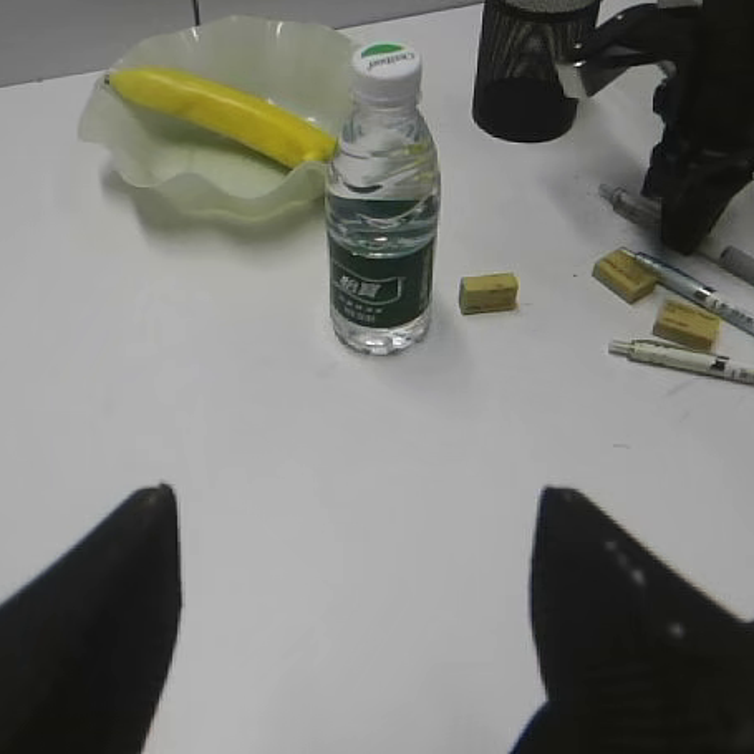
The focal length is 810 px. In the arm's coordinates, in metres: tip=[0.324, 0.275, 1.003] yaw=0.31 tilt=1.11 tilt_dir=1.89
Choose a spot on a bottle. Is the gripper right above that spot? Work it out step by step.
Bottle: pixel (381, 207)
Going straight down, the gripper lands: below the picture
Gap right in the picture ≈ 0.017 m
Gap up in the picture ≈ 0.251 m
Picture right, in the arm's axes = (cos(yaw), sin(yaw)) = (cos(0.31), sin(0.31)) = (0.952, 0.305)
Picture up, in the arm's axes = (-sin(yaw), cos(yaw)) = (-0.305, 0.952)
Move = gap right × picture right + gap up × picture up = 0.017 × (0.952, 0.305) + 0.251 × (-0.305, 0.952) = (-0.060, 0.244) m
New position = tip + move = (0.324, 0.275) + (-0.060, 0.244) = (0.264, 0.519) m
Length of the move = √((-0.060)² + 0.244²) = 0.251 m
Lined up (within 0.02 m)? 0.251 ≥ 0.02, so no
